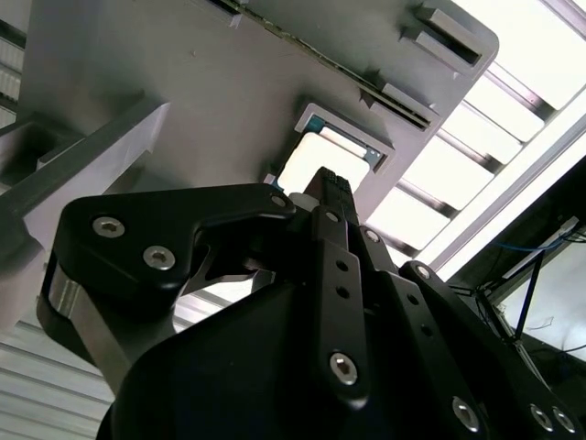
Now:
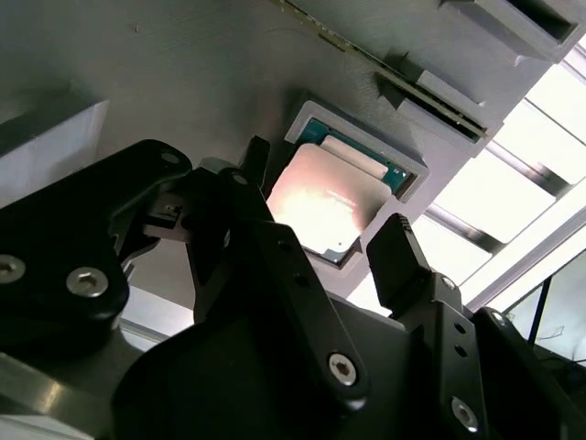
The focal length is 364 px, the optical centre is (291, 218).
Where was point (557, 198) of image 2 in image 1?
[495, 174]
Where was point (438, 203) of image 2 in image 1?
[406, 179]
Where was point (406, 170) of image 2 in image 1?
[379, 152]
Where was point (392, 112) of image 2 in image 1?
[367, 110]
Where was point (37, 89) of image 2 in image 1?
[121, 94]
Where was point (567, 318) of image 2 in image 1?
[556, 309]
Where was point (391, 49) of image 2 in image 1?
[368, 67]
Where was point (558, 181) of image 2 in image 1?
[495, 162]
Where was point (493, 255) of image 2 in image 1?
[450, 220]
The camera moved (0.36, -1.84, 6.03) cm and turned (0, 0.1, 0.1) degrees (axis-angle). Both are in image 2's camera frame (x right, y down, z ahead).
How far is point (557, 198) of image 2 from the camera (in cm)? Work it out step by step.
Match in image 1: (495, 174)
Lens distortion: small
Corrected for the turn = (495, 174) rotated by (0, -0.1, -0.1) degrees = (494, 174)
Shift in x = 494 − 557 = -63 px
Pixels from centre = 494 − 291 = 203 px
Depth = (focal length × move right − pixels from centre × move ahead) / shift = (364 × 0.36 − 203 × 6.03) / (-63) = (131.04 − 1224.09) / (-63) = -1093.05 / (-63) = 17.3 cm
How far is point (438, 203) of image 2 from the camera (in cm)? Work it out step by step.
Match in image 1: (406, 179)
Lens distortion: small
Corrected for the turn = (406, 179) rotated by (0, -0.1, -0.1) degrees = (405, 179)
Shift in x = 405 − 438 = -33 px
Pixels from centre = 405 − 291 = 114 px
Depth = (focal length × move right − pixels from centre × move ahead) / shift = (364 × 0.36 − 114 × 6.03) / (-33) = (131.04 − 687.42) / (-33) = -556.38 / (-33) = 16.9 cm
